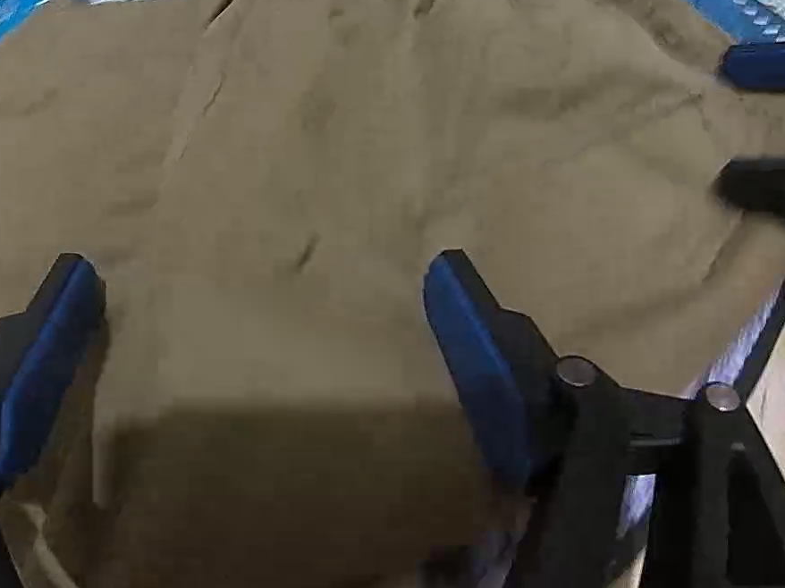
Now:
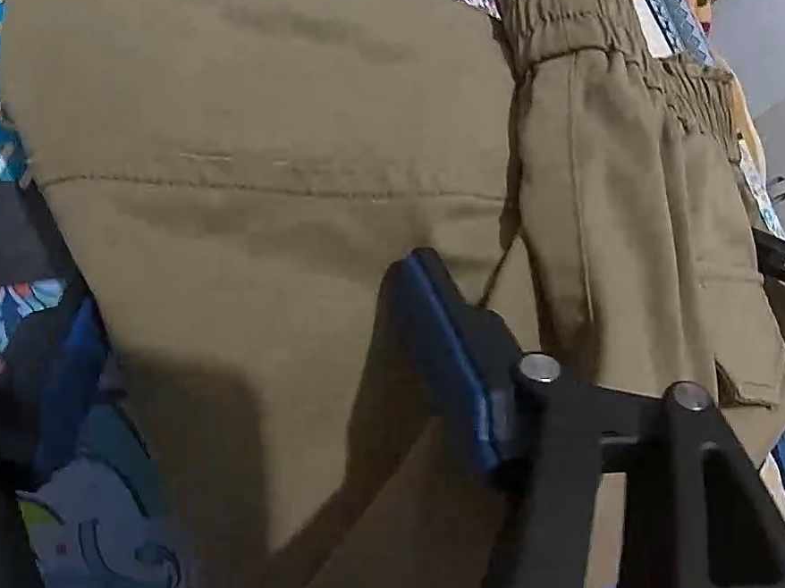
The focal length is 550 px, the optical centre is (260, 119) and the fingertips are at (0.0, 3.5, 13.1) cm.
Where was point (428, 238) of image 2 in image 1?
[78, 243]
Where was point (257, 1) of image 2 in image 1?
out of view
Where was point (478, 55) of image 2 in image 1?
[140, 51]
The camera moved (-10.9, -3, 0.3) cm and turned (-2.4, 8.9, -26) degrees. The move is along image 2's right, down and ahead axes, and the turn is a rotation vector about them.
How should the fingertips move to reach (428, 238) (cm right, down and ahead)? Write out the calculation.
Same point in image 1: (78, 243)
Lens distortion: small
With the camera's turn undone = (78, 243) rotated by (2.4, -8.9, 26) degrees = (-53, 110)
Parallax in x = -53 - 428 = -481 px
Pixels from centre = -53 - 260 = -313 px
Depth = (focal length * move right - pixels from centre * move ahead) / parallax = (550 * (-10.9) - (-313) * 0.3) / (-481) = (-5995 - (-93.9)) / (-481) = -5901.1 / (-481) = 12.3 cm
Right of the camera: about 3.9 cm
Down from the camera: about 2.8 cm
Offset = (right, down, depth) - fingertips = (3.9, 2.8, 12.3) - (0.0, 3.5, 13.1) = (3.9, -0.7, -0.8) cm
Between the fingers? maybe
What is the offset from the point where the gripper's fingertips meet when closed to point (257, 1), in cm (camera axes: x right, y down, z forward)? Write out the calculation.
Same point in image 1: out of view, so can't triangulate
Depth: about 13.2 cm
Right of the camera = (x - centre x) * depth / focal length = (257 - 260) * 13.2 / 550 = -0.1 cm
Down from the camera = (y - centre y) * depth / focal length = (1 - 119) * 13.2 / 550 = -2.8 cm
Offset = (right, down, depth) - fingertips = (-0.1, -2.8, 13.2) - (0.0, 3.5, 13.1) = (-0.1, -6.3, 0.1) cm
Between the fingers? no
